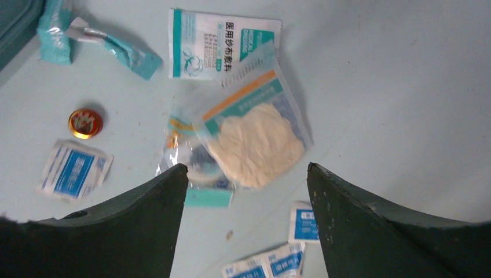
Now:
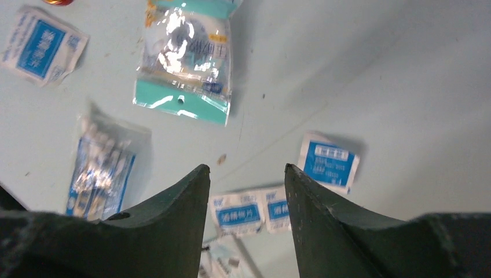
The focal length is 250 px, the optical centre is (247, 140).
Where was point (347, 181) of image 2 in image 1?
hidden
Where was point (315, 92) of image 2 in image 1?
[295, 173]
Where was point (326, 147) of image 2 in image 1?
[309, 212]
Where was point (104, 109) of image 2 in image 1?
hidden
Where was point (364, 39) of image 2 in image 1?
[324, 132]
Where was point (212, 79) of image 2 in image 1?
[220, 178]
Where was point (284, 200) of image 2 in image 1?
[283, 257]
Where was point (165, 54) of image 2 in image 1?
hidden
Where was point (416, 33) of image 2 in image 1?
[357, 124]
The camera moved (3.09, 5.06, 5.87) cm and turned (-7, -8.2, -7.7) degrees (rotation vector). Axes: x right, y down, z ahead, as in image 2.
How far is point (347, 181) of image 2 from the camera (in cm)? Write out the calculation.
Same point in image 1: hidden, so can't triangulate
Estimated depth ≈ 21.3 cm
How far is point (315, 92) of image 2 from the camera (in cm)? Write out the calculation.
Same point in image 1: (295, 173)
Lens distortion: small
Without the rotation = (295, 173) rotated by (7, 8.2, 7.7) degrees = (330, 152)
Disparity in y = 152 - 92 = 60 px
Pixels from centre = 152 - 140 = 12 px
Depth = (focal length · move down - pixels from centre · move ahead) / disparity = (250 · 5.06 - 12 · 5.87) / 60 = (1265 - 70.44) / 60 = 1194.56 / 60 = 19.9 cm
